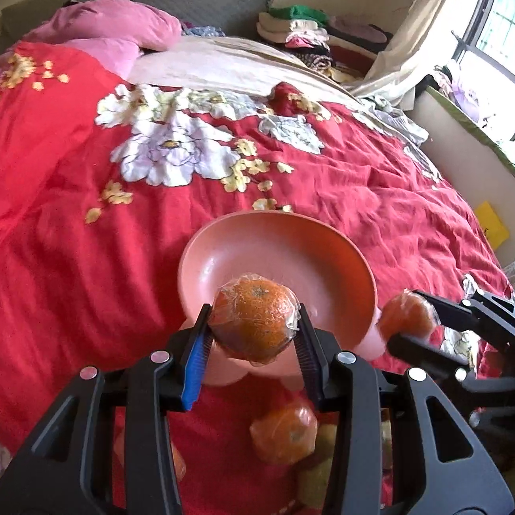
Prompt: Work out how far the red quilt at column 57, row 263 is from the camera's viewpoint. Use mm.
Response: Around 149 millimetres

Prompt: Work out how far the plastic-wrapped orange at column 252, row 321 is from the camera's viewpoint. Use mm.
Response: Around 92 millimetres

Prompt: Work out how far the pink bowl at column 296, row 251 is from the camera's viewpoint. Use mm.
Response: Around 212 millimetres

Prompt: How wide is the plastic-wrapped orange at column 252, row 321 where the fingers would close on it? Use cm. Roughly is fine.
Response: Around 4 centimetres

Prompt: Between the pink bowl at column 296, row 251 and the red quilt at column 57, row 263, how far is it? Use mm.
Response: Around 205 millimetres

